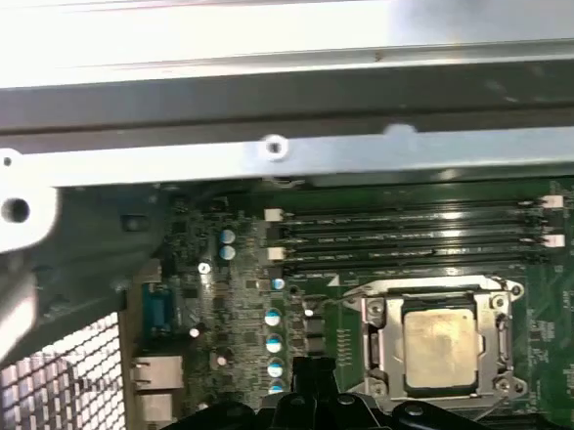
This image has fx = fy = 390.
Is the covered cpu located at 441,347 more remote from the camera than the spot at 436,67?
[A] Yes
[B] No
A
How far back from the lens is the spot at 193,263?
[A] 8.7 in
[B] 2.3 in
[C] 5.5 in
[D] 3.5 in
A
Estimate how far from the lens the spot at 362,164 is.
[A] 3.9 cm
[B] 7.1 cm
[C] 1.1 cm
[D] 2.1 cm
B
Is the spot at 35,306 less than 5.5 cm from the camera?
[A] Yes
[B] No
B
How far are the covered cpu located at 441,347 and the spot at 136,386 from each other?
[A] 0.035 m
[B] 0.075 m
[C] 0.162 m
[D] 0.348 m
C
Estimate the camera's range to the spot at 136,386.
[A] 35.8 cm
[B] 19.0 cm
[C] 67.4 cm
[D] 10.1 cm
B
